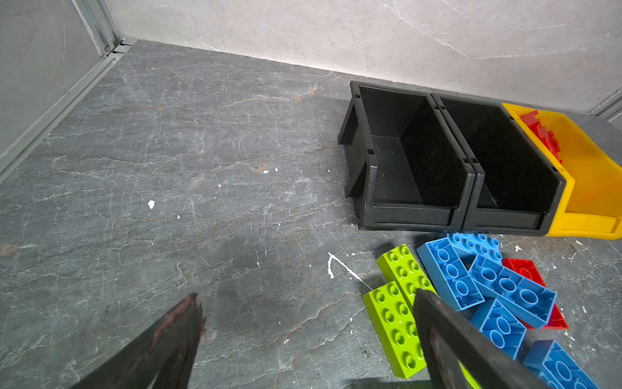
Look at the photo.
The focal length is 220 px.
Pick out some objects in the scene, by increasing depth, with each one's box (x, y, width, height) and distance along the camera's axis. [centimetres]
green toy brick: [363, 282, 64, 97]; 19.4 cm
blue toy brick: [523, 340, 75, 49]; 20.0 cm
blue toy brick: [468, 255, 89, 74]; 21.0 cm
blue toy brick: [471, 299, 56, 60]; 21.2 cm
blue toy brick: [417, 238, 68, 73]; 22.7 cm
green toy brick: [377, 244, 59, 68]; 22.8 cm
blue toy brick: [447, 233, 56, 33]; 25.3 cm
red toy brick: [502, 258, 67, 72]; 25.4 cm
black plastic bin: [432, 93, 134, 143]; 29.4 cm
red toy brick: [520, 110, 43, 54]; 30.1 cm
black plastic bin: [338, 81, 137, 151]; 32.7 cm

